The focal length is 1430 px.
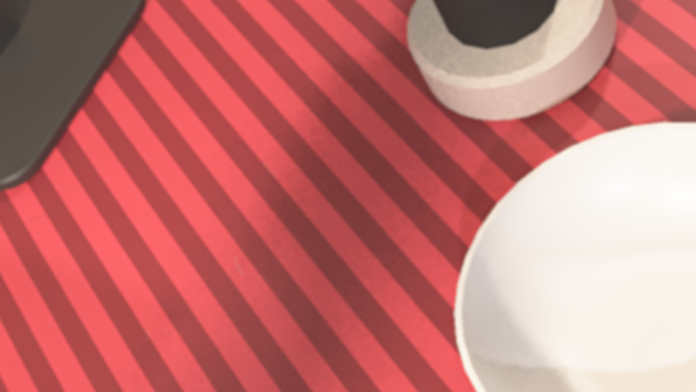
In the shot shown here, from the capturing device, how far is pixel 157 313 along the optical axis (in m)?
0.770

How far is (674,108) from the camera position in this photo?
71.6 centimetres

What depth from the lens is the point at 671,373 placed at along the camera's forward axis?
0.629 m

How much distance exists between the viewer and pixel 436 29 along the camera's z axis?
2.502ft

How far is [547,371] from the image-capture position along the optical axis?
647 mm
